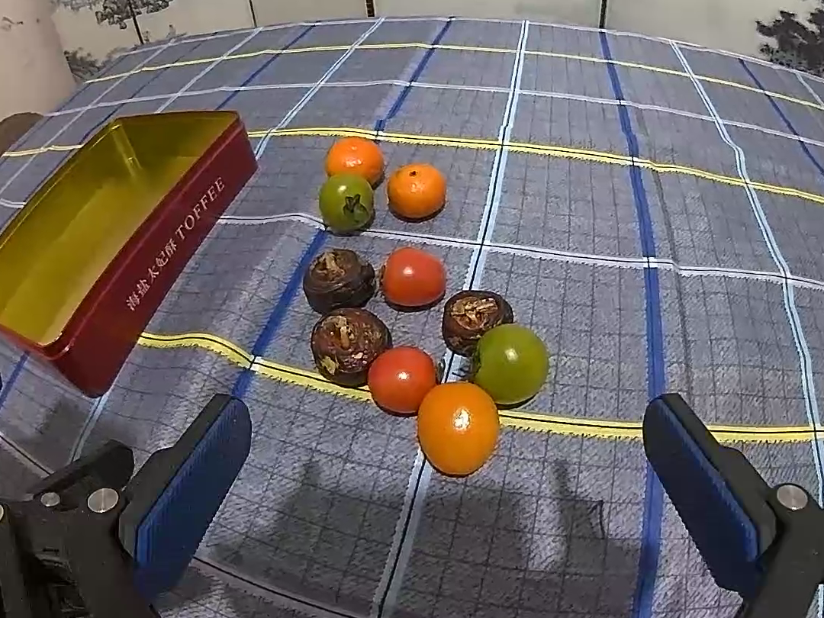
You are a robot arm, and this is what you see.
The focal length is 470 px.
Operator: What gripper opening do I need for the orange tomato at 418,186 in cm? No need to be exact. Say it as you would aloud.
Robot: four centimetres
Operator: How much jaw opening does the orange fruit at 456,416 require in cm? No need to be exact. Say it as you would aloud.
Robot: three centimetres
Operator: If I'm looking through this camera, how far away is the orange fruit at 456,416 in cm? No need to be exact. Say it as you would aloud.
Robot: eighteen centimetres
